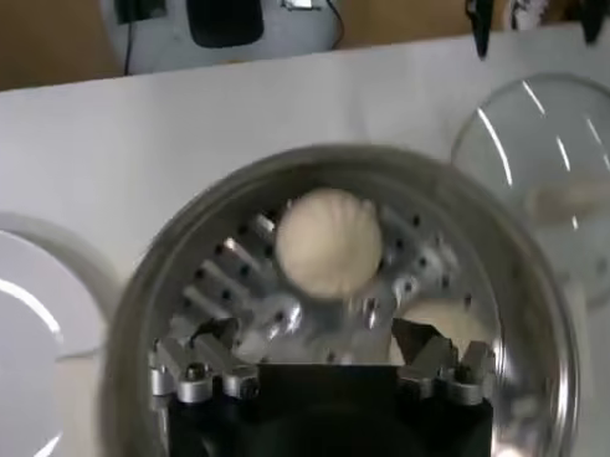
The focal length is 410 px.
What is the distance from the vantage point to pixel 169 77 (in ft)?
1.434

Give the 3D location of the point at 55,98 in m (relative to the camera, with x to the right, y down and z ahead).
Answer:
(-0.263, -0.136, 0.419)

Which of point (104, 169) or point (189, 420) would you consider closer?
point (189, 420)

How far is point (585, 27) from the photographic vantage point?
0.337 m

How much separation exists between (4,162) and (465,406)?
0.474 meters

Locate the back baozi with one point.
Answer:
(326, 244)

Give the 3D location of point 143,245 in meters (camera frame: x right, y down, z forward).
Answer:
(-0.173, 0.018, 0.430)

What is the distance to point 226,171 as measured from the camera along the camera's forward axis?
0.443 metres

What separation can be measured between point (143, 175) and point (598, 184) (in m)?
0.539

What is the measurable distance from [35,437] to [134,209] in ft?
0.836

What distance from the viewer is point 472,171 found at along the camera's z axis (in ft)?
1.591

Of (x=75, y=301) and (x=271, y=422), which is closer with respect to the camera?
(x=271, y=422)

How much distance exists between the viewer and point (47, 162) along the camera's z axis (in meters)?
0.417

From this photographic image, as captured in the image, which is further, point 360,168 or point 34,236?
point 34,236

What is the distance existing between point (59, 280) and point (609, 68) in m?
0.681

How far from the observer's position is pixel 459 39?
48.7 cm

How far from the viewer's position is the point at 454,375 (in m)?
0.154

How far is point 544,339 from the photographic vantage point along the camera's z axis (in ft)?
0.927
